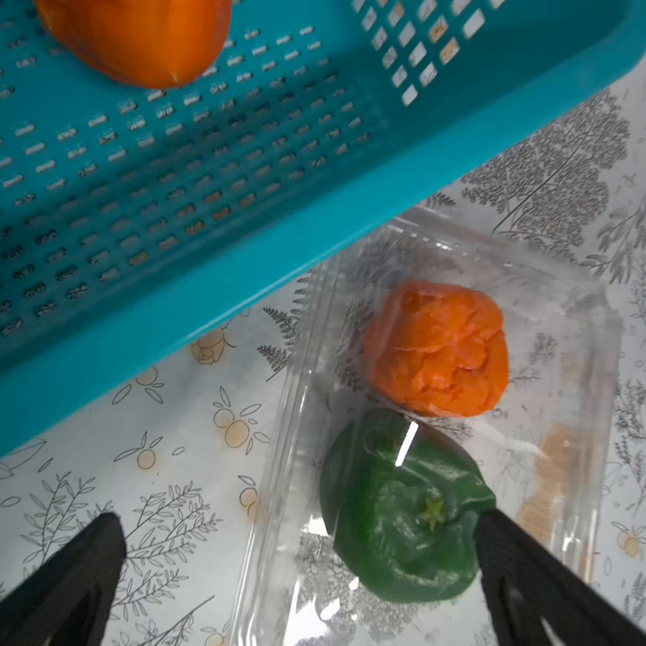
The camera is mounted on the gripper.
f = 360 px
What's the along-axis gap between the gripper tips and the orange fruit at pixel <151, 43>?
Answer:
~10.0 cm
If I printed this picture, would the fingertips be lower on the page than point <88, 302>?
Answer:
yes
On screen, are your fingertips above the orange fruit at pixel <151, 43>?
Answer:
no
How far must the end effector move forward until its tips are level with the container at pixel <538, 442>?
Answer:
~10.0 cm
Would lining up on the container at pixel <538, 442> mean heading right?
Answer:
yes
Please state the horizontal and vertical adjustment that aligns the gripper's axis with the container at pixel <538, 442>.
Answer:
right: 14.5 cm and down: 7.0 cm
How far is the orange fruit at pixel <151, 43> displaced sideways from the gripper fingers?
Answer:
left: 5.3 cm
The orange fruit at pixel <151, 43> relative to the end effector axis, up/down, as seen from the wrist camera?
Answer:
up: 11.3 cm
